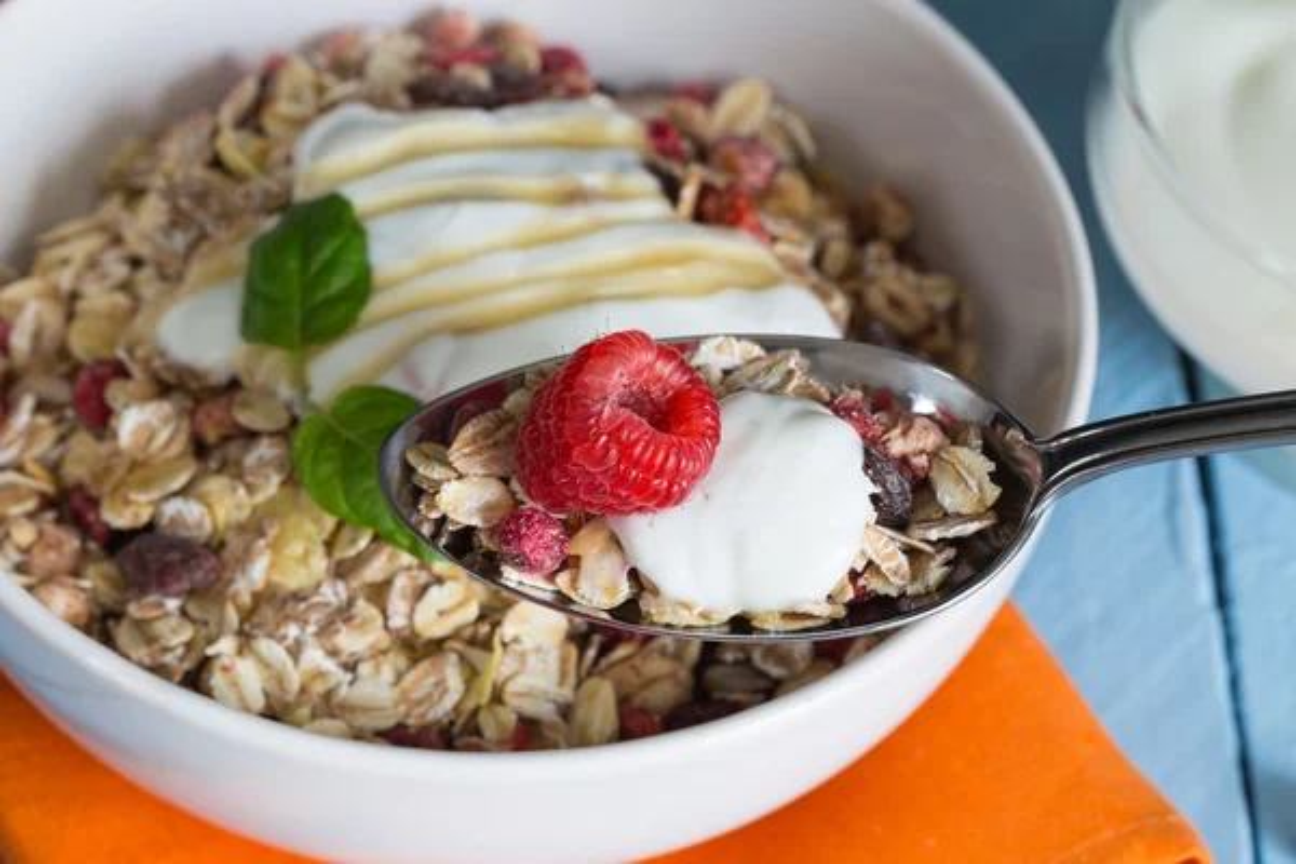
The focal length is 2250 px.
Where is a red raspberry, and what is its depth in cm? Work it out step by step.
Pixel: (618, 430)
Edge pixels: (517, 476), (707, 389)
Apparent size = sqrt((707 - 517)^2 + (476 - 389)^2) = 209 px
Physical size: about 2.1 cm
Distance from the camera = focal length * physical size / apparent size = 2250 * 2.1 / 209 = 22.6 cm
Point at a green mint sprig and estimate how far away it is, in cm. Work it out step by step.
Pixel: (309, 316)
Edge pixels: (292, 208), (387, 541)
Apparent size = sqrt((387 - 292)^2 + (541 - 208)^2) = 346 px
Physical size: about 4.2 cm
Distance from the camera = focal length * physical size / apparent size = 2250 * 4.2 / 346 = 27.3 cm
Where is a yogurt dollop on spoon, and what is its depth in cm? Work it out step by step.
Pixel: (761, 513)
Edge pixels: (662, 595), (858, 435)
Apparent size = sqrt((858 - 662)^2 + (595 - 435)^2) = 253 px
Physical size: about 2.6 cm
Distance from the camera = focal length * physical size / apparent size = 2250 * 2.6 / 253 = 23.1 cm
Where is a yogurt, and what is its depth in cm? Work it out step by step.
Pixel: (500, 247)
Edge pixels: (189, 273), (811, 292)
Apparent size = sqrt((811 - 189)^2 + (292 - 273)^2) = 622 px
Physical size: about 7.8 cm
Distance from the camera = focal length * physical size / apparent size = 2250 * 7.8 / 622 = 28.2 cm
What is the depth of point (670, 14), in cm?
32.6
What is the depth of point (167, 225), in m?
0.298
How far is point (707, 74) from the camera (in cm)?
33.3
